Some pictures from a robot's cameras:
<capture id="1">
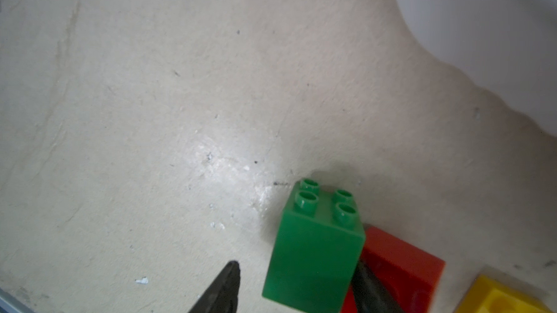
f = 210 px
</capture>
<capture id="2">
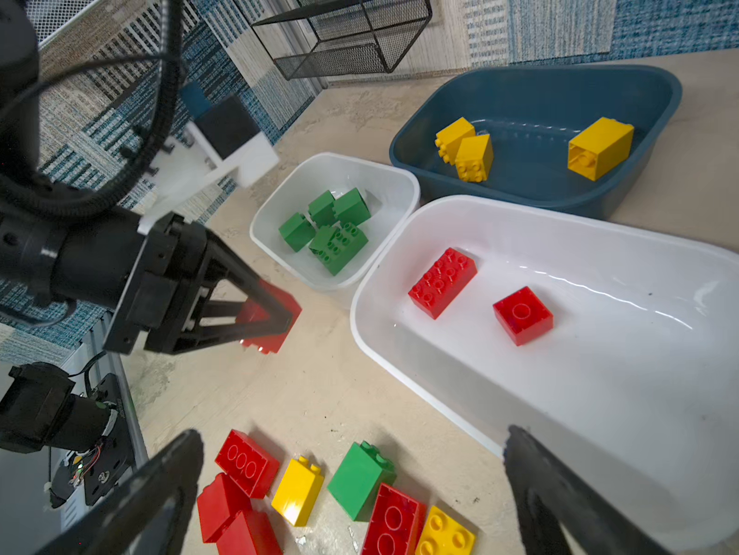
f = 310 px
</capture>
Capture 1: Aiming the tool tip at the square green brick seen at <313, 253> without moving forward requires 0.3 inches right and 0.7 inches up.
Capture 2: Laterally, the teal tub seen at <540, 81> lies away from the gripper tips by 8.1 inches right.
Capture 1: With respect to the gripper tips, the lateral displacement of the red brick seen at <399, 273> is 1.7 inches right.
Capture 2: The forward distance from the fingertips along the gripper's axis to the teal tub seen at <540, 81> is 12.8 inches.
